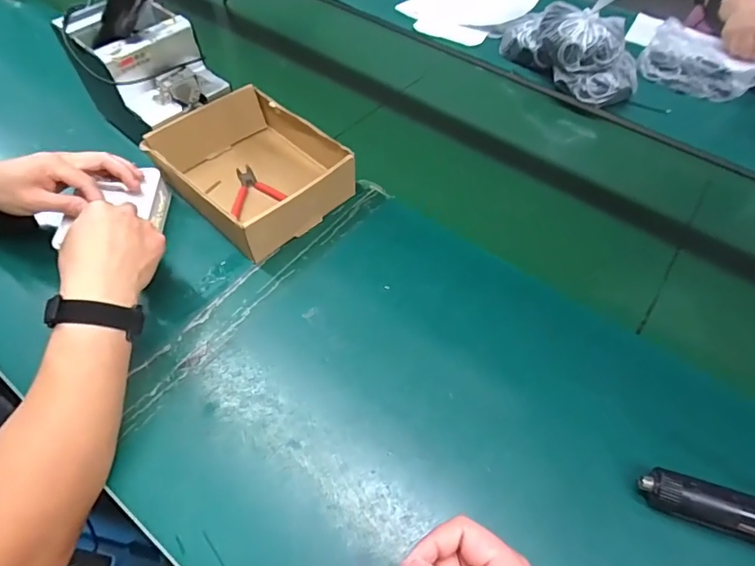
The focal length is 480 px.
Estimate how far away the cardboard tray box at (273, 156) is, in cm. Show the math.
Opposite edges: (194, 109), (313, 228)
Real size ≈ 21.9 cm
Size in pixels = √((313 − 194)² + (228 − 109)²) = 168 px
Distance = focal length × real size / size in pixels = 480 × 21.9 / 168 = 62.6 cm
